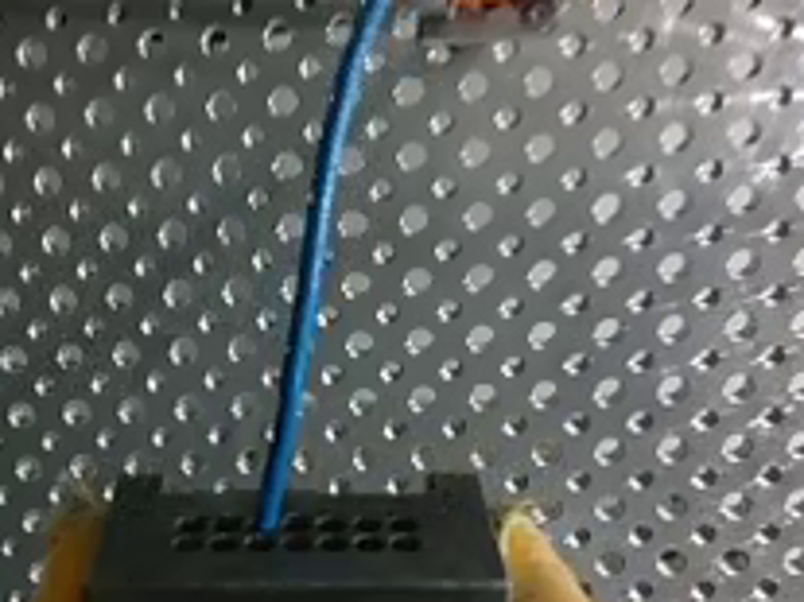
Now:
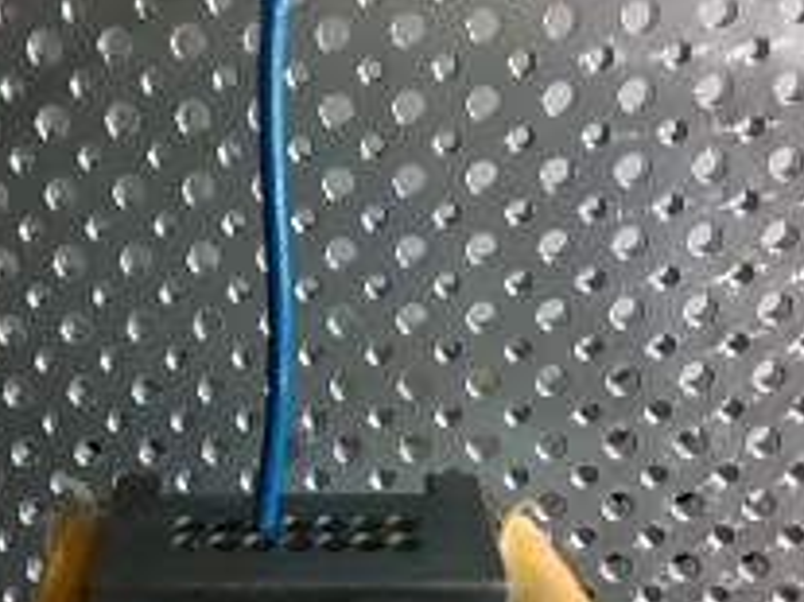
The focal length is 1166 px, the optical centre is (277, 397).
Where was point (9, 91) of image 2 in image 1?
[142, 269]
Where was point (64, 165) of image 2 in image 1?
[186, 328]
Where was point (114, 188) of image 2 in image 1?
[229, 347]
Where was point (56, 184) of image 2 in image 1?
[179, 343]
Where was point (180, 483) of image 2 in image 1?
hidden
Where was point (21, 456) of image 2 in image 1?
hidden
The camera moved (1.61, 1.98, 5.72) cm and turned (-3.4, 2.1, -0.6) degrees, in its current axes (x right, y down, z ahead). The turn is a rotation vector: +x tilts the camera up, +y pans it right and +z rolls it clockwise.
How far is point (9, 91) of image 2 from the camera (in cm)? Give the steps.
Same point in image 1: (142, 269)
Lens distortion: small
Corrected for the turn = (142, 269) rotated by (3.4, -2.1, 0.6) degrees = (99, 196)
Disparity in y = 196 - 91 = 105 px
Pixels from centre = 196 - 397 = -201 px
Depth = (focal length * move down - pixels from centre * move ahead) / disparity = (1166 * 1.98 - (-201) * 5.72) / 105 = (2308.68 - (-1149.72)) / 105 = 3458.4 / 105 = 32.9 cm
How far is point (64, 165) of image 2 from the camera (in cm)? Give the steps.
Same point in image 1: (186, 328)
Lens distortion: small
Corrected for the turn = (186, 328) rotated by (3.4, -2.1, 0.6) degrees = (143, 257)
Disparity in y = 257 - 165 = 92 px
Pixels from centre = 257 - 397 = -140 px
Depth = (focal length * move down - pixels from centre * move ahead) / disparity = (1166 * 1.98 - (-140) * 5.72) / 92 = (2308.68 - (-800.8)) / 92 = 3109.48 / 92 = 33.8 cm
